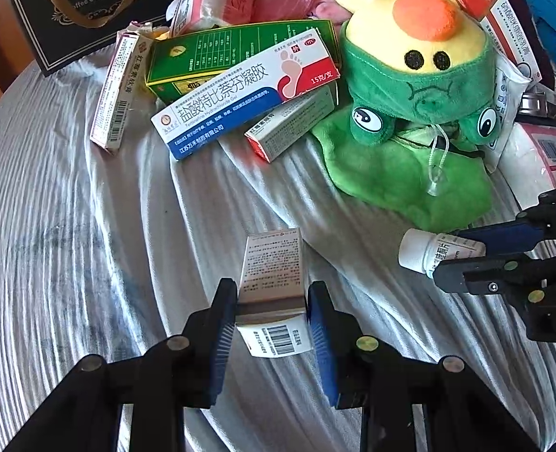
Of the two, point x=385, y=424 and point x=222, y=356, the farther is point x=222, y=356.
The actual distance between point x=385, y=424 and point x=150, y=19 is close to 0.510 m.
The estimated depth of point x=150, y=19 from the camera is 0.335 m.
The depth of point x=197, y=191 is 0.202 m.
